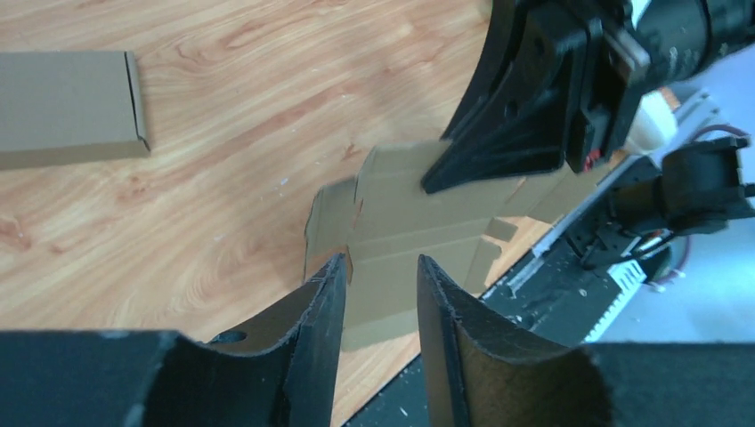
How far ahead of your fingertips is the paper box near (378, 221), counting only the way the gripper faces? Approximately 74 mm.
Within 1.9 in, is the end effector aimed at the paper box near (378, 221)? No.
